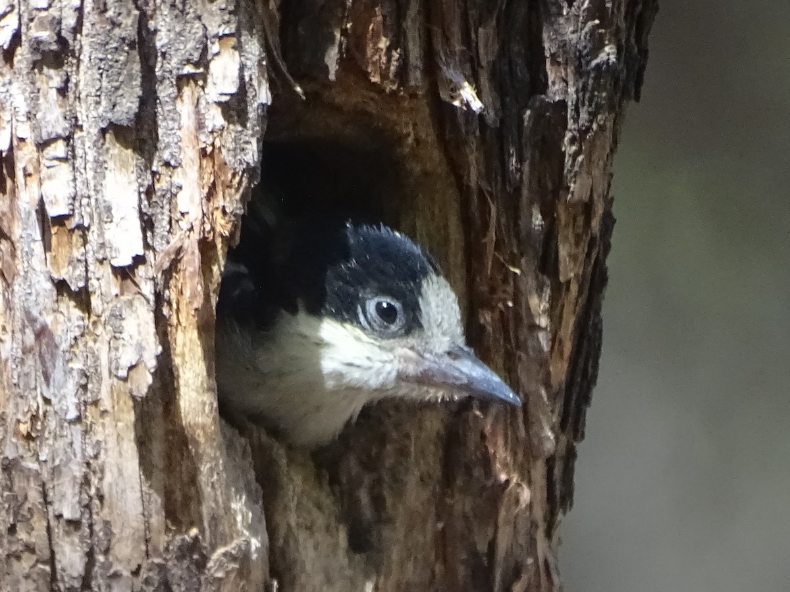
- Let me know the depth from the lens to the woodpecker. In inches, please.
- Estimated at 10.0 in.
